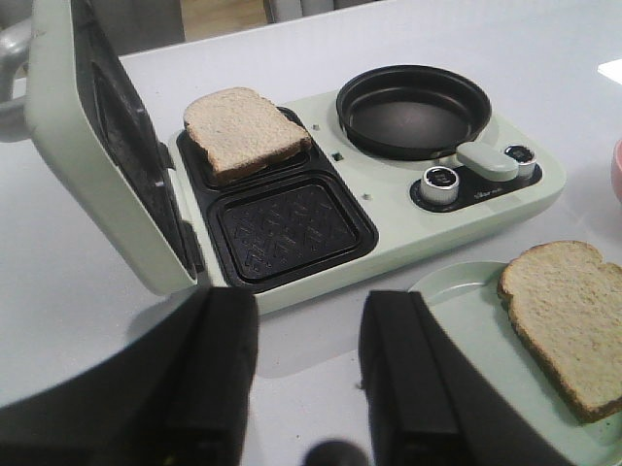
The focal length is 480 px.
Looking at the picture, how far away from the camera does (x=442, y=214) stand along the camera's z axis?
1.399 feet

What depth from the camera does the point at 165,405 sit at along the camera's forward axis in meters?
0.075

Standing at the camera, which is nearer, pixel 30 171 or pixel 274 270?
pixel 274 270

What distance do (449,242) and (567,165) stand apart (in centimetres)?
22.9

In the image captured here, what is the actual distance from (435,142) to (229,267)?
10.09 inches

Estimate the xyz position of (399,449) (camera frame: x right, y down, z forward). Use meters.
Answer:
(0.013, 0.036, 0.073)

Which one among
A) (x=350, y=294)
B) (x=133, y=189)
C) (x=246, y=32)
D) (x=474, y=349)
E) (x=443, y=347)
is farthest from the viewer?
(x=246, y=32)

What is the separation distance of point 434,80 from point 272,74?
0.272 meters

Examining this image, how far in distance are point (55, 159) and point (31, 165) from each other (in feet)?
1.397

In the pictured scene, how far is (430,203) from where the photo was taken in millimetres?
434

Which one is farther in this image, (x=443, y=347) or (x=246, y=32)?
(x=246, y=32)

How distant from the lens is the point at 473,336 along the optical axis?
0.401 metres

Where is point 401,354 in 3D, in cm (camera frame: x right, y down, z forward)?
(1.7, 2.7, 9.0)

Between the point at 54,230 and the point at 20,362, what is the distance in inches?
6.18

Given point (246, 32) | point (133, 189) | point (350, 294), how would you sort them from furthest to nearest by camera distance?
point (246, 32), point (350, 294), point (133, 189)

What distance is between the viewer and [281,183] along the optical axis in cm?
47.0

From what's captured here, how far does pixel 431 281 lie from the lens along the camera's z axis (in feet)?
1.394

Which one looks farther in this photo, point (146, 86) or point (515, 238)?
point (146, 86)

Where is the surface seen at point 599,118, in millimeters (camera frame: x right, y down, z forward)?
(370, -119, 619)

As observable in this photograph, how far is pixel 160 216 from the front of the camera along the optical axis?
0.330 meters

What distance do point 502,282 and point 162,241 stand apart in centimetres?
28.2

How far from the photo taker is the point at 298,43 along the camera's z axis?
0.811 metres

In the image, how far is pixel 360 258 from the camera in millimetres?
394
